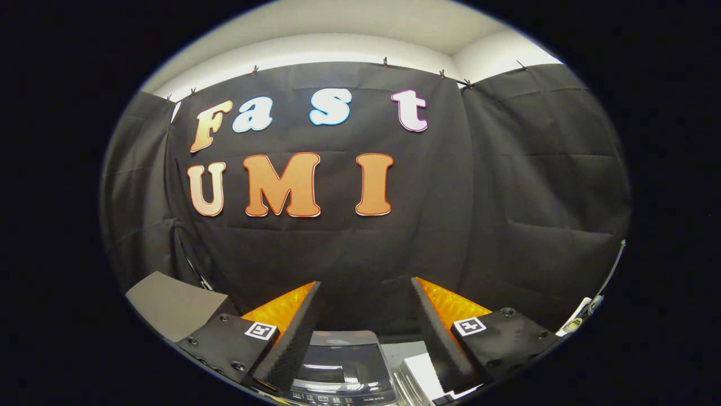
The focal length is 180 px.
1. Does the point at (x=336, y=87) sit beyond the 0.39 metres mark from the camera?
yes
2. distance camera the point at (x=362, y=148)
In meters, please.
0.812
3. How far is the point at (x=265, y=269) from where the picture was taken? In meters, please.
0.801
